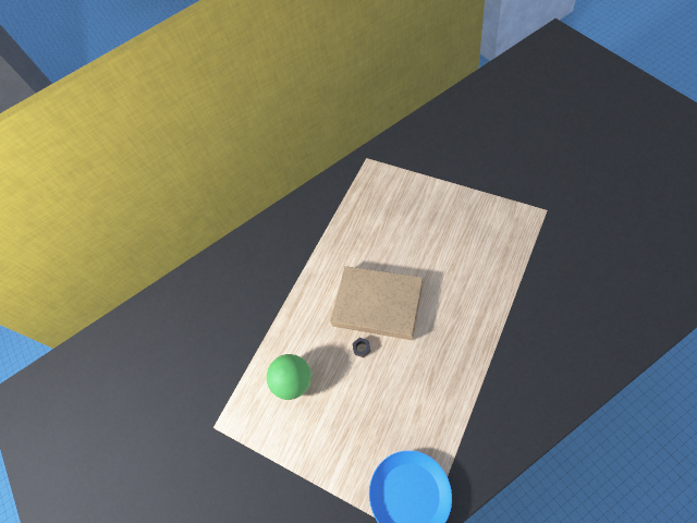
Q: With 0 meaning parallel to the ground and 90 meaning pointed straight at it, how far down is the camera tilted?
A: 61°
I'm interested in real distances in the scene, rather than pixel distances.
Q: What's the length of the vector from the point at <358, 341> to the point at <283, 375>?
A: 0.130 m
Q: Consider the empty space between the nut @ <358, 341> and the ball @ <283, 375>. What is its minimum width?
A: 0.071 m
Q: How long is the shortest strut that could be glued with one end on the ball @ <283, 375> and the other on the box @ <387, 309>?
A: 0.072 m
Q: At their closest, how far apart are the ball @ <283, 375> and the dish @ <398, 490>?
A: 0.145 m
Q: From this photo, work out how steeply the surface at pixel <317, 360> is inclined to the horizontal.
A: 0°
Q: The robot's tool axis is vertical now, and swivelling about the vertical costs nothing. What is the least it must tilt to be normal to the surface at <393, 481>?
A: 0°
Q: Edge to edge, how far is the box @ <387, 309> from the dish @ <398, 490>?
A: 0.162 m
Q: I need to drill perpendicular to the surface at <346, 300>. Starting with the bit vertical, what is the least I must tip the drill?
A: 0°
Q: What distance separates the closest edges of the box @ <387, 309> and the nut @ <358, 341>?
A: 0.014 m
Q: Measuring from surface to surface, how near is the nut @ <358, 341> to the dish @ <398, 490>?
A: 0.147 m
